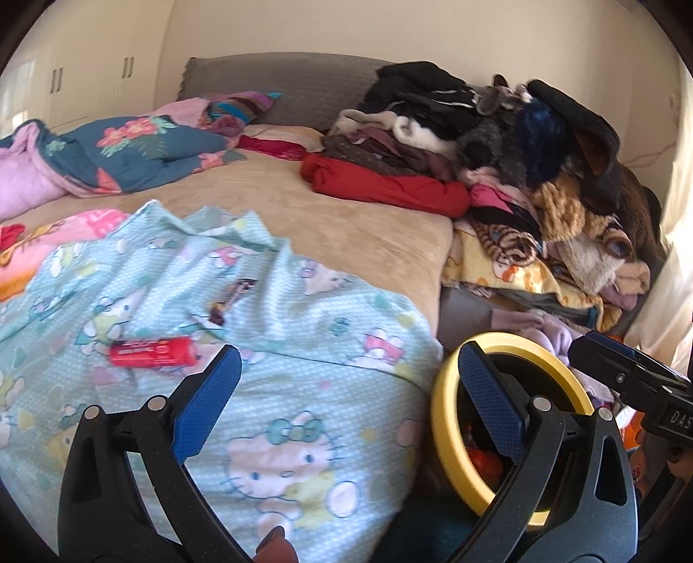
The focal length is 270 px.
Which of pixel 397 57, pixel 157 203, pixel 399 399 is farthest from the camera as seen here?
pixel 397 57

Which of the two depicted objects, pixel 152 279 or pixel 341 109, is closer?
pixel 152 279

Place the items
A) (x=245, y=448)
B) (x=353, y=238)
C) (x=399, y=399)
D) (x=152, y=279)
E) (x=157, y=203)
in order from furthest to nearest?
(x=353, y=238) → (x=157, y=203) → (x=152, y=279) → (x=399, y=399) → (x=245, y=448)

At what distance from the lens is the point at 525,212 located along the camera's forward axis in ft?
2.35

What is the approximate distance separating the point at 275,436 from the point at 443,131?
95.7cm

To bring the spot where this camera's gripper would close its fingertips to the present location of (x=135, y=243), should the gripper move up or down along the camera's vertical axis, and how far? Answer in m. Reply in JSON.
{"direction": "up", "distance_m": 0.083}

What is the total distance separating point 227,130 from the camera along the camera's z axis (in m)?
0.98

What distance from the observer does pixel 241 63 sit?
1.28 metres

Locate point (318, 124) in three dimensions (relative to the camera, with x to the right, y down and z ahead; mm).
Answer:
(-154, -839, 1302)

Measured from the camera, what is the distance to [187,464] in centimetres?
14.4

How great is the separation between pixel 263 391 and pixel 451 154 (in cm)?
92.1

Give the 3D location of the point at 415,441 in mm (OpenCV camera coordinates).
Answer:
(71, 170, 230)

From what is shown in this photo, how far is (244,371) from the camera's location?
240 mm

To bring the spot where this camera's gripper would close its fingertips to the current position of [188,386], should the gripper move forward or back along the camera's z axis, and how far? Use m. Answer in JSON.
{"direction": "back", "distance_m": 0.056}

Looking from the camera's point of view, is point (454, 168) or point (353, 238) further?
point (454, 168)

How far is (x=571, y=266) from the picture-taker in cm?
63.9

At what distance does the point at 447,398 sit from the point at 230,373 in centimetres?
20.7

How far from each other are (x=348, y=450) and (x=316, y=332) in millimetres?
142

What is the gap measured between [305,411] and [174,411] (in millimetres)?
178

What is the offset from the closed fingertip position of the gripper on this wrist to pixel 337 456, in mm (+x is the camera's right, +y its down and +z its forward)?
(-8, 118, 57)

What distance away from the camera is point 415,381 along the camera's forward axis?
278mm

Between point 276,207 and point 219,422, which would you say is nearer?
point 219,422

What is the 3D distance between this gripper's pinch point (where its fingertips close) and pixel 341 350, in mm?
157

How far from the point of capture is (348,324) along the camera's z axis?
314 millimetres

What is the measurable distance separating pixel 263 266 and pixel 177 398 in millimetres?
315

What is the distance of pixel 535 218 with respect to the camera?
703mm

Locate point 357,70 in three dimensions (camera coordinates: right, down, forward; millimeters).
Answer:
(64, -1129, 1151)
